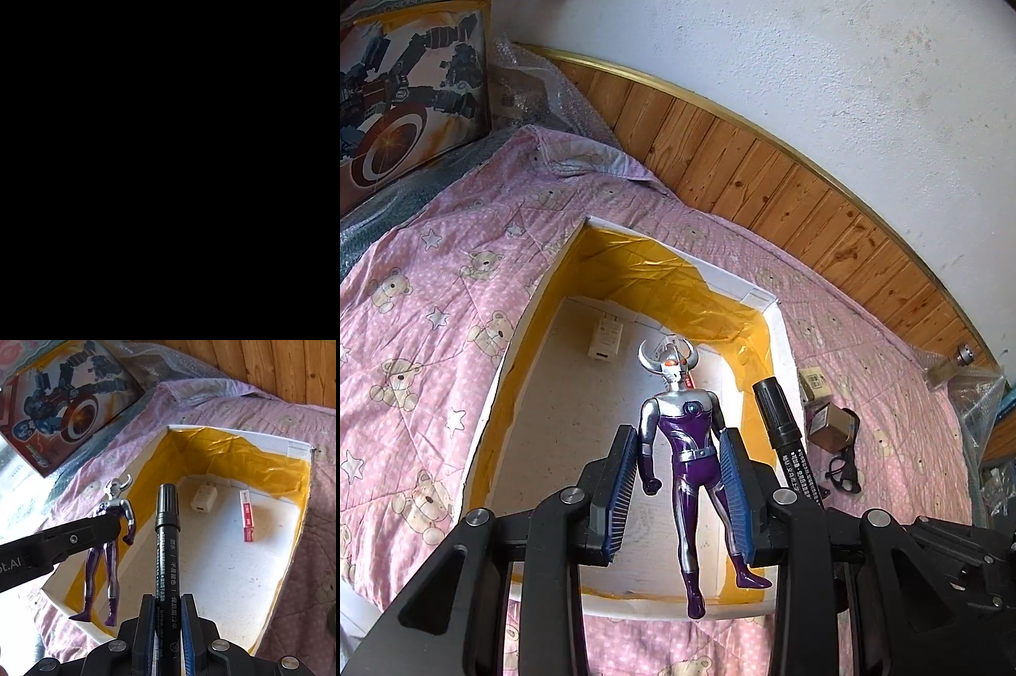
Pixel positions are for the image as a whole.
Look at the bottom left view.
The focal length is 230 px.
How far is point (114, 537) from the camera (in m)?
0.151
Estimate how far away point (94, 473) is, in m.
0.520
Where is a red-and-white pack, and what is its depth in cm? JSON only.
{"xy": [247, 515], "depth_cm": 29.8}
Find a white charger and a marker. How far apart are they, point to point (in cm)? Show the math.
White charger: pixel (204, 498), depth ~ 35.8 cm
Marker: pixel (165, 563), depth ~ 12.7 cm
Offset across the image ~ 10.4 cm
Depth offset = 35.8 - 12.7 = 23.1 cm
Straight-line distance = sqrt(offset across the image**2 + depth offset**2) = sqrt(10.4**2 + 23.1**2) = 25.3 cm
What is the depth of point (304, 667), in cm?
6.1
